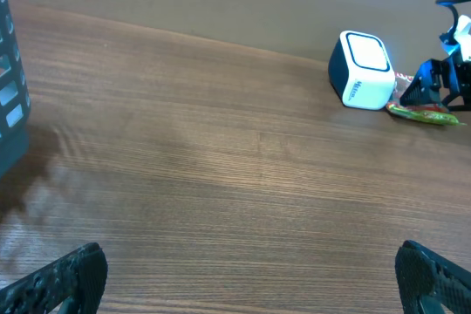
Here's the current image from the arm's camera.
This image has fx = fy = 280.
(1) Does the grey plastic basket at pixel <1, 97> lie left or right of the jaws?
Solution: The grey plastic basket at pixel <1, 97>? left.
(2) What is the vertical displacement of the grey plastic basket at pixel <1, 97> from the gripper axis in the gripper frame in cm?
Solution: Looks like 1.9 centimeters up.
(3) Moving forward 7 centimeters along where it's aimed, does the hand stay short of the grey plastic basket at pixel <1, 97>? Write 1 for yes and 0 for no.
Solution: 1
